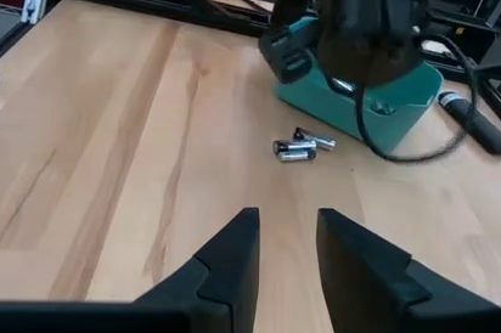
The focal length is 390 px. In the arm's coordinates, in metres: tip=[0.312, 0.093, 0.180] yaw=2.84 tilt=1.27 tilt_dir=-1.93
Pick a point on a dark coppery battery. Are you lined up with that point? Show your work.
Dark coppery battery: pixel (325, 142)
Where the gripper would land, going straight down: below the image
Error right in the image ≈ 0.105 m
Error up in the image ≈ 0.298 m
Image right, in the arm's axes = (cos(yaw), sin(yaw)) = (cos(2.84), sin(2.84)) = (-0.955, 0.297)
Image up, in the arm's axes = (-sin(yaw), cos(yaw)) = (-0.297, -0.955)
Move = error right × image right + error up × image up = 0.105 × (-0.955, 0.297) + 0.298 × (-0.297, -0.955) = (-0.189, -0.253) m
Goal = tip + move = (0.312, 0.093) + (-0.189, -0.253) = (0.123, -0.160) m
Distance to move = √((-0.189)² + (-0.253)²) = 0.316 m
Lined up (within 0.02 m)? 0.316 ≥ 0.02, so no
